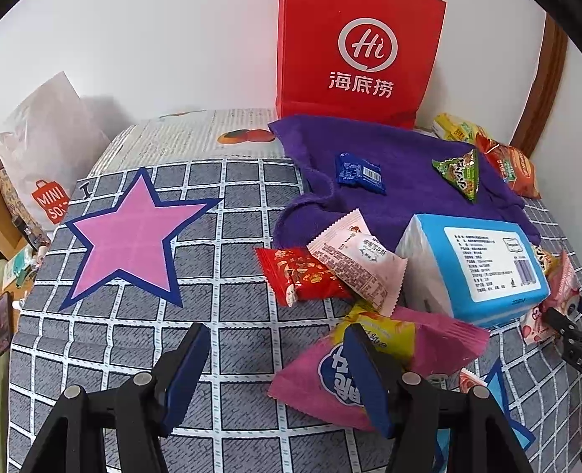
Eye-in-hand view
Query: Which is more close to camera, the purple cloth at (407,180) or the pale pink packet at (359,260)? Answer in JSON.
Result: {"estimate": "pale pink packet"}
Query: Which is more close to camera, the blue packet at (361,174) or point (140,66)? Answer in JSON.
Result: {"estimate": "blue packet at (361,174)"}
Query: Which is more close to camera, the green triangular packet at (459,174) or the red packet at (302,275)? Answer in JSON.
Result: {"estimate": "red packet"}
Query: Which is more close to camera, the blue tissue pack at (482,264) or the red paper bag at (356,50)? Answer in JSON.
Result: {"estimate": "blue tissue pack"}
